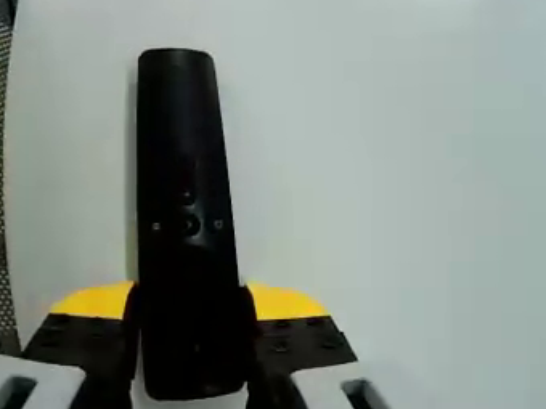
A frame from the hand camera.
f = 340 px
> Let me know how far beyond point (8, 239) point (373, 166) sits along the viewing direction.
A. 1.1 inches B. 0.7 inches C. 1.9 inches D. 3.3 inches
C
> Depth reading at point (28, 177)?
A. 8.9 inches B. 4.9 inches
B
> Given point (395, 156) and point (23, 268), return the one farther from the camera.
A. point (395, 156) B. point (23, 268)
A
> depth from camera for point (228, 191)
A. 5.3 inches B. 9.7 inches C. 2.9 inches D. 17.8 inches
A
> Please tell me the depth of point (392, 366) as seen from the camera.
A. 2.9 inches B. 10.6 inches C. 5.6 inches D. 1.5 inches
C
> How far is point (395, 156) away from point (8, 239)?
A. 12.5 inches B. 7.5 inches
B
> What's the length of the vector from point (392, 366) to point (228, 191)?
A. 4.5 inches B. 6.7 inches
A
